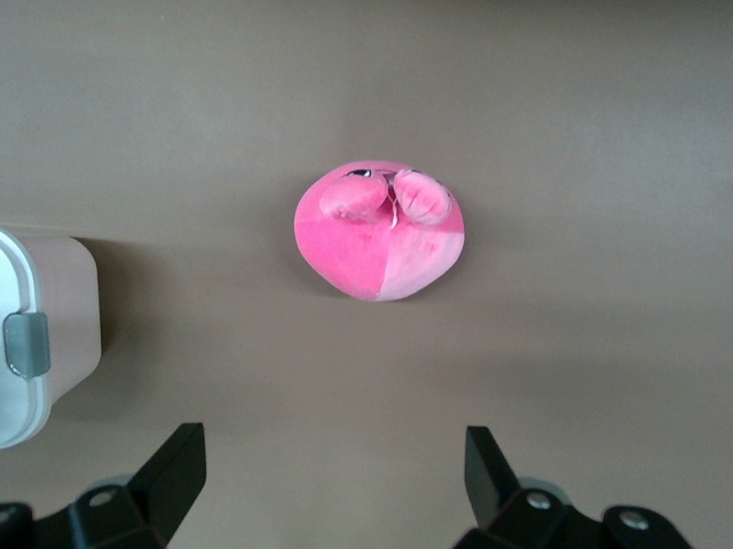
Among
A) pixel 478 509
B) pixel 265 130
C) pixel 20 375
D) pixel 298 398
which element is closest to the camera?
pixel 478 509

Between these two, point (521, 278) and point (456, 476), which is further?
point (456, 476)

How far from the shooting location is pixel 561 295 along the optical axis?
56.2 cm

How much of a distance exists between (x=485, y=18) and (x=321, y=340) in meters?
0.437

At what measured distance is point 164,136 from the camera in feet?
1.787

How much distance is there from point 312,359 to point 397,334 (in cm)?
11.9

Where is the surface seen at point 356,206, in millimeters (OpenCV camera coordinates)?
(-10, -57, 360)

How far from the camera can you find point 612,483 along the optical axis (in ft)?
1.977

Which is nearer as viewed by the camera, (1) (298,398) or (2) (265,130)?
(2) (265,130)

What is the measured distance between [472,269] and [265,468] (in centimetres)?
39.5

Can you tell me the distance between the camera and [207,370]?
0.595m

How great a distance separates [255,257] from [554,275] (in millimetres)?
380

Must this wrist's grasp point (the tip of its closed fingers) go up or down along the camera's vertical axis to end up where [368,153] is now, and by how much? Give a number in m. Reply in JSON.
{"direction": "up", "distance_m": 0.209}

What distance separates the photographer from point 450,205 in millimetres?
375

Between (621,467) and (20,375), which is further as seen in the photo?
(621,467)

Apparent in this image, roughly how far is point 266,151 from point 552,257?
38.0 cm

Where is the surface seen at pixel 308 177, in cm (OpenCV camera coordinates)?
(-7.5, -12.2, 54.7)

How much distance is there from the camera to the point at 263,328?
58.2 cm

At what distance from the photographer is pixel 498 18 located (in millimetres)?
510

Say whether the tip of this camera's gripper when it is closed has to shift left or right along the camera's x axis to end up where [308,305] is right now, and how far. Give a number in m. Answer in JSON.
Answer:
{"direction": "left", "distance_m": 0.068}

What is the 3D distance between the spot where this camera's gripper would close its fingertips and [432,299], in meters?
0.416

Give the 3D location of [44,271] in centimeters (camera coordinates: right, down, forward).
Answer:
(-33.8, -0.5, 45.5)

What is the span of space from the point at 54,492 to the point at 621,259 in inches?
33.23

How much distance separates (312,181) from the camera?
548 mm

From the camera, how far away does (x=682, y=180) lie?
0.533 metres

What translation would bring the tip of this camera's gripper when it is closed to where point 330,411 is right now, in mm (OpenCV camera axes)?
(-42, 123, 435)

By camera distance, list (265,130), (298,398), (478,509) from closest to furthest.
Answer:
(478,509) < (265,130) < (298,398)
